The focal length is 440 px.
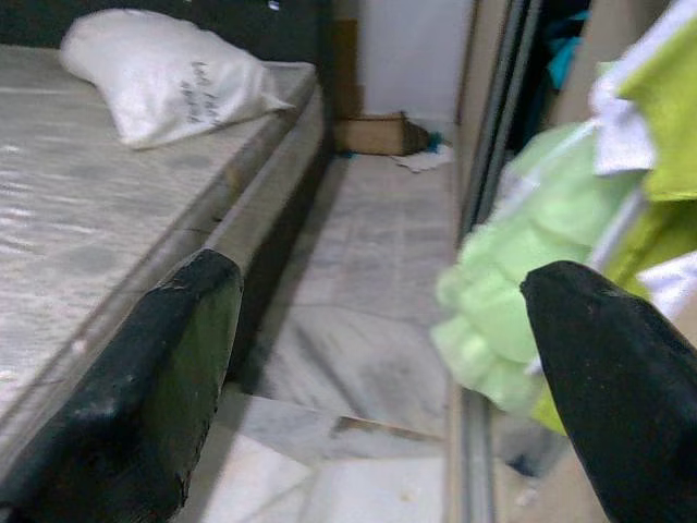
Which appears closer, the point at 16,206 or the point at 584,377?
the point at 584,377

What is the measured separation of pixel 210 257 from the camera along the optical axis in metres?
0.10

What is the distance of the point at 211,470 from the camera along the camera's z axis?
0.83m

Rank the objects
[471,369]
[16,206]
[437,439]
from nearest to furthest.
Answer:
1. [471,369]
2. [16,206]
3. [437,439]

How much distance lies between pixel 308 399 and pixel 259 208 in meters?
0.41

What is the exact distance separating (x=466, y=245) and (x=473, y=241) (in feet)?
0.05

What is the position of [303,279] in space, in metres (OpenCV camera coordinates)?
(-0.122, 0.059, 1.186)

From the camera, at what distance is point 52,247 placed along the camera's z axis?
0.66m

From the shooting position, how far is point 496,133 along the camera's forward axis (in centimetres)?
94.0

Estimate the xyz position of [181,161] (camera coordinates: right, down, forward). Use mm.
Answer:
(-325, -185, 859)

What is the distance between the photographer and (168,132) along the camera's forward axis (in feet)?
2.97

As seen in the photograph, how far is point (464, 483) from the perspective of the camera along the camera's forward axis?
73.1 cm

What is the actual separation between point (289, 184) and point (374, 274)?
32.4 centimetres

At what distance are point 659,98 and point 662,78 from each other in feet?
0.06

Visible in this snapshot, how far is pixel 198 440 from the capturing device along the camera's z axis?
0.08 metres

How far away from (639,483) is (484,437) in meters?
0.80

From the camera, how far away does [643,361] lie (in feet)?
0.21

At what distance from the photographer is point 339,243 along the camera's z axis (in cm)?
129.4

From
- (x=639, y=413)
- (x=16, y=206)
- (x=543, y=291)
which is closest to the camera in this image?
(x=639, y=413)

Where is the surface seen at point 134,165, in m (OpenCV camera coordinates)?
(-0.411, -0.177, 0.849)

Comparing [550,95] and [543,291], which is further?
[550,95]

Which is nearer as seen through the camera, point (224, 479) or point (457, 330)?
point (457, 330)

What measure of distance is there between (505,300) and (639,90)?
0.28 metres
